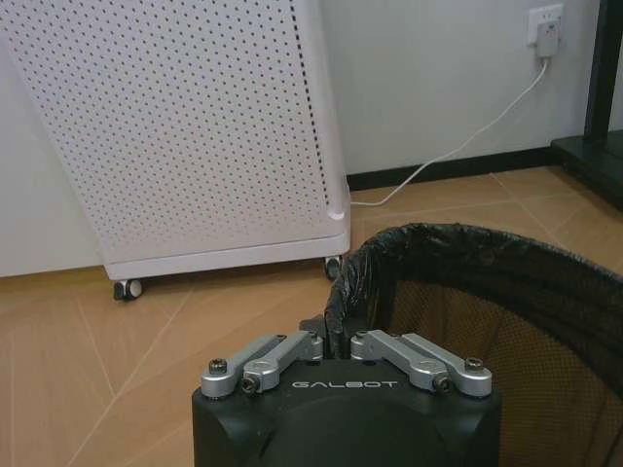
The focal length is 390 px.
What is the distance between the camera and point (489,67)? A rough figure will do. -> 107 centimetres.
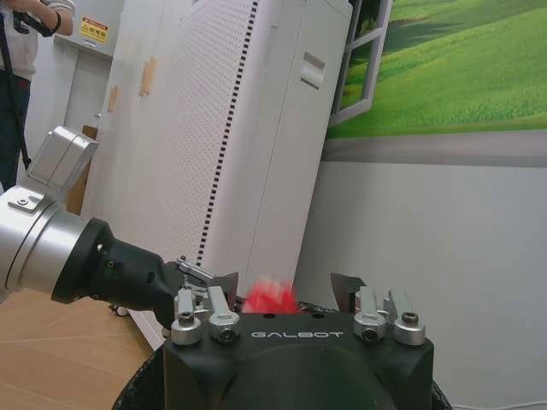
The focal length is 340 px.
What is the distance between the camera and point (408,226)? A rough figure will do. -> 93 centimetres.
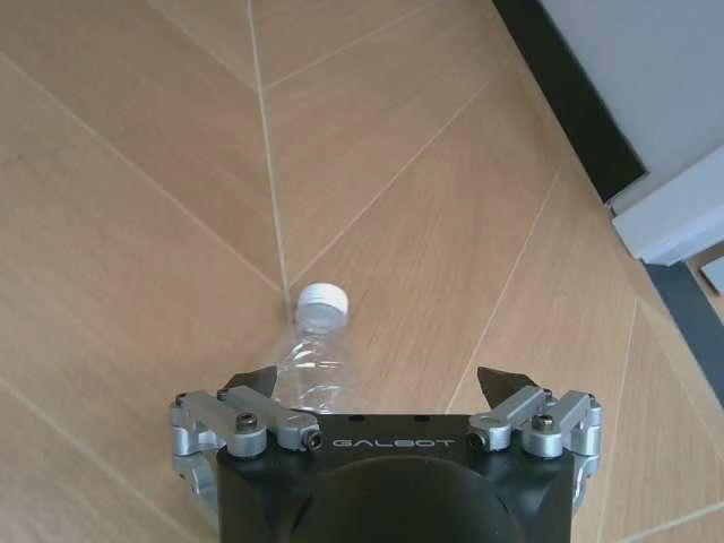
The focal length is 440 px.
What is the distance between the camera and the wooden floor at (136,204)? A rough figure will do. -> 29 centimetres.
